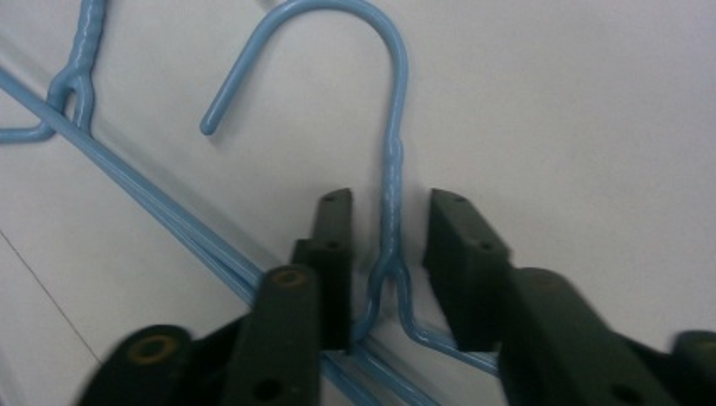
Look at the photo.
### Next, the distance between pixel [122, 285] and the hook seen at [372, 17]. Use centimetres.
11.1 cm.

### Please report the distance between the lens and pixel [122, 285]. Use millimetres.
112 mm.

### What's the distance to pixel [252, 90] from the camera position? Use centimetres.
11.2 cm.

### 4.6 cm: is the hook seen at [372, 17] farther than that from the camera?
Yes.

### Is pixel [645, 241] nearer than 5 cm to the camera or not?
No.

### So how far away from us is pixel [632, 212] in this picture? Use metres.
0.107 m.

